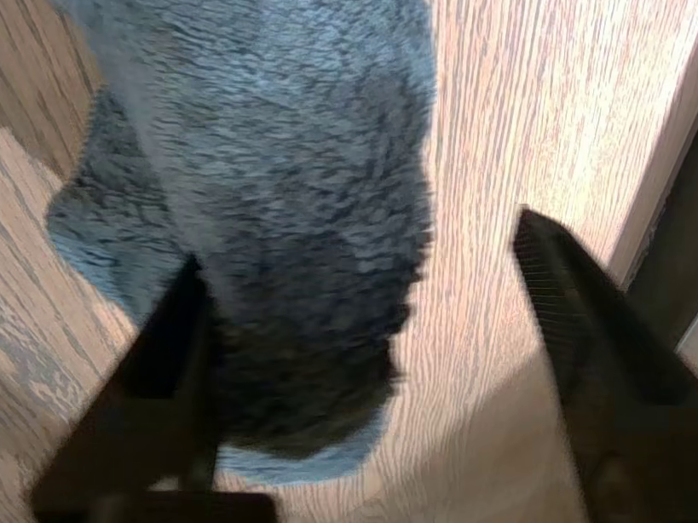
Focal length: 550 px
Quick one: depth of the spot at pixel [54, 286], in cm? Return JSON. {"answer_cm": 21.8}
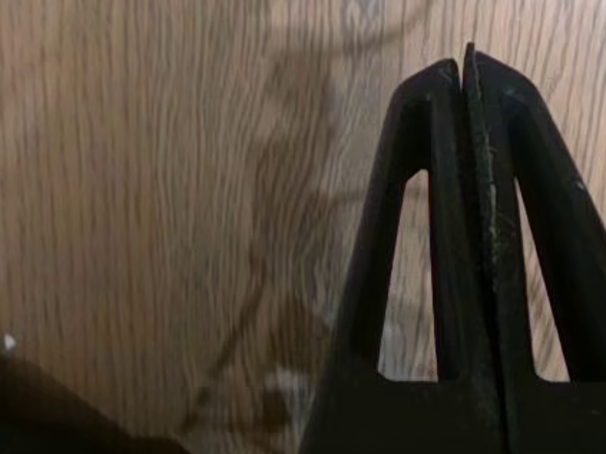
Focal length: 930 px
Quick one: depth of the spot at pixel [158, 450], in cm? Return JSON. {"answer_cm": 60.8}
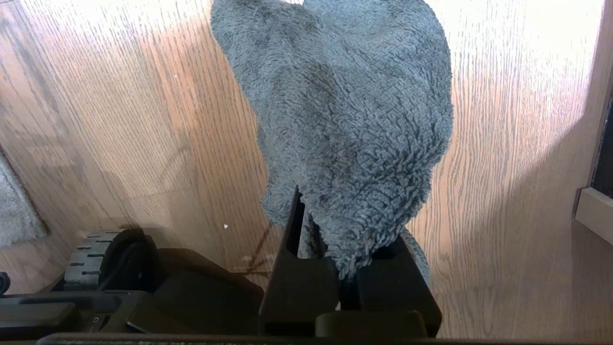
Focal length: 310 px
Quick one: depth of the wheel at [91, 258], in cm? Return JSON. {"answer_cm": 42.2}
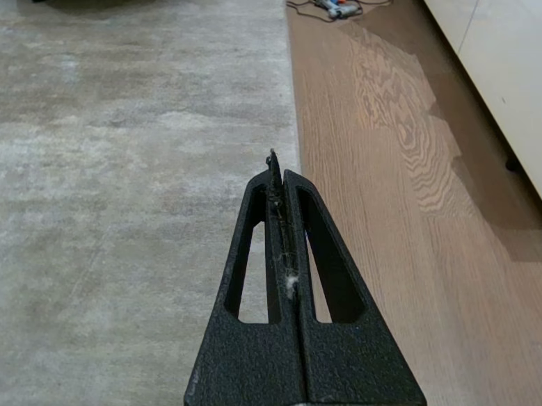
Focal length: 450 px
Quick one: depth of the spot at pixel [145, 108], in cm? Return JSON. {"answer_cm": 125.5}
